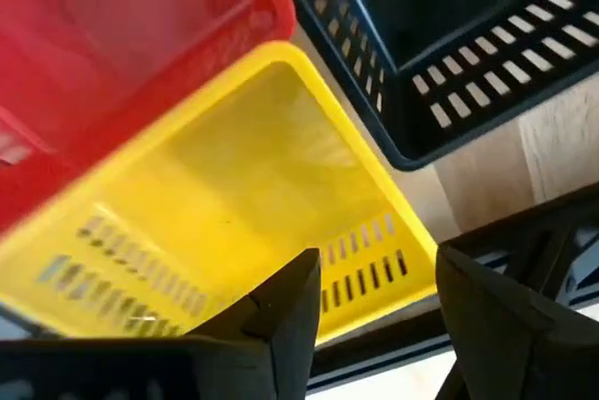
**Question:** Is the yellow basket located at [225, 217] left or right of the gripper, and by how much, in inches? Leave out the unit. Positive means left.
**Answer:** 3.0

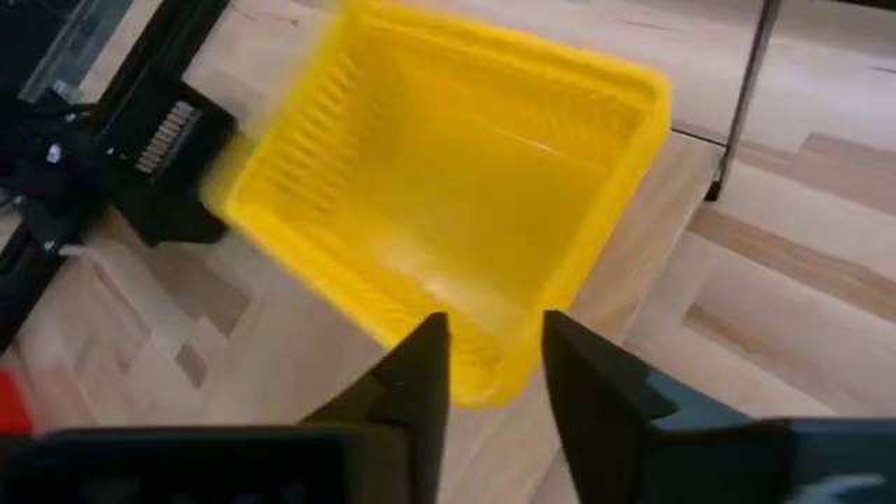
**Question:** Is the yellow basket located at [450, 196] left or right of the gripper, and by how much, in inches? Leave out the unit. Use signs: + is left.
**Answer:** 0.6

